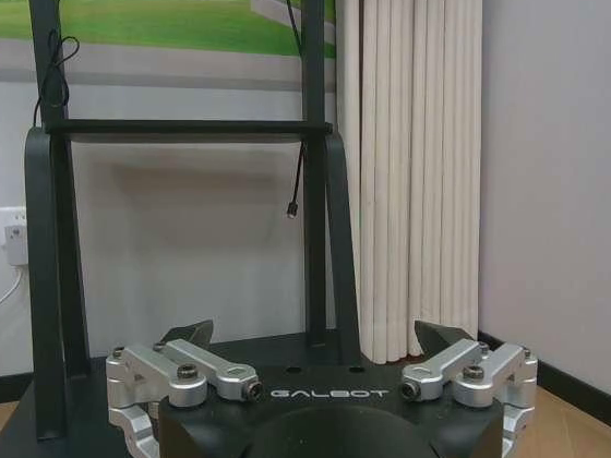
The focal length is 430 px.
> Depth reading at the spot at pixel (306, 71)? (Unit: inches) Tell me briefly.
The depth is 36.3 inches.
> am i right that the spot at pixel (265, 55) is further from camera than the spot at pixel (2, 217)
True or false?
True
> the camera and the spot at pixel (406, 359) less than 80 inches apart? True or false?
True
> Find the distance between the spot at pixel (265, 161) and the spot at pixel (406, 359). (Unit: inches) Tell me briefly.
Close to 23.9 inches.
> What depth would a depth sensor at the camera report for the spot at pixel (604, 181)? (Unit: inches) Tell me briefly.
That's 32.6 inches.
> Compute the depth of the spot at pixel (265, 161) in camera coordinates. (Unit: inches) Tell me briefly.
Looks like 41.4 inches.
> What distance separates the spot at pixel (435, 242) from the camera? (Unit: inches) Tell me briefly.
Depth: 41.7 inches.
